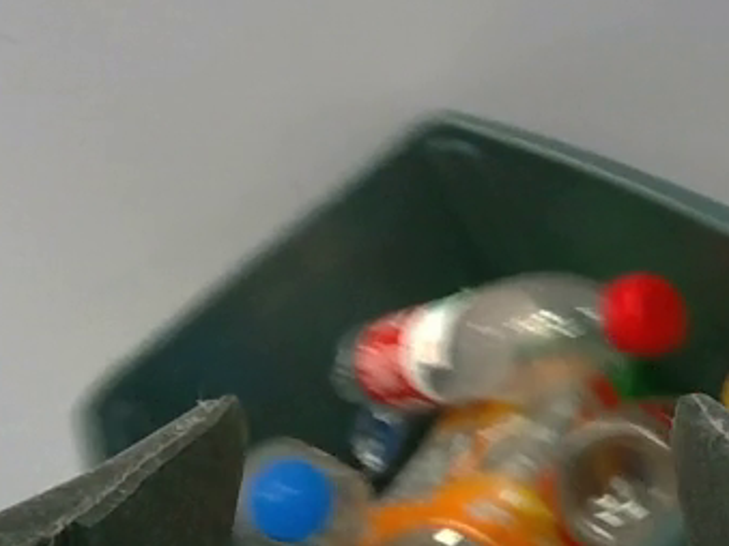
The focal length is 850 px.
To list the bottle seen at 510,338 after the smooth blue cap seen at 291,504 when naming things across the image from one edge to the other, which edge, left or right, do you begin at?
(A) left
(B) right
A

With the photo rotated by two full turns, is the smooth blue cap seen at 291,504 to the left or right of the bottle seen at 510,338?
(A) right
(B) left
B

Suppose the photo is turned upside down. Does the bottle seen at 510,338 end up nearer the bottom than the smooth blue cap seen at 291,504?
(A) no
(B) yes
B

Turn the image a quarter turn counterclockwise. Which of the bottle seen at 510,338 or the smooth blue cap seen at 291,504 would then be further right?
(A) the bottle
(B) the smooth blue cap
B

